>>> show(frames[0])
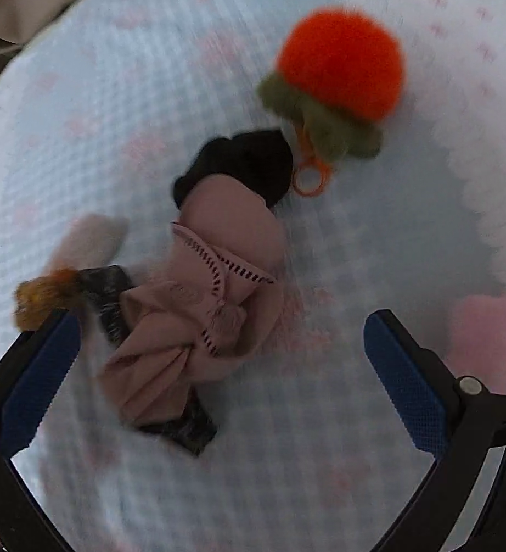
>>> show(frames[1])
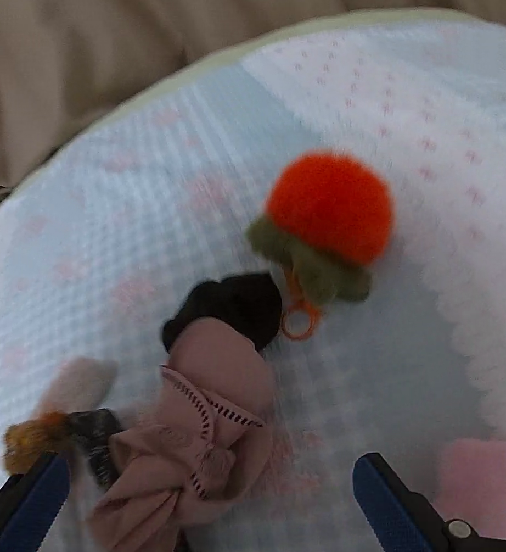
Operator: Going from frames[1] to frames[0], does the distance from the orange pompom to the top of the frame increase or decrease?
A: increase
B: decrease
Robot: B
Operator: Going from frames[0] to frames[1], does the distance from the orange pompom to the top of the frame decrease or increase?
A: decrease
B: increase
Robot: B
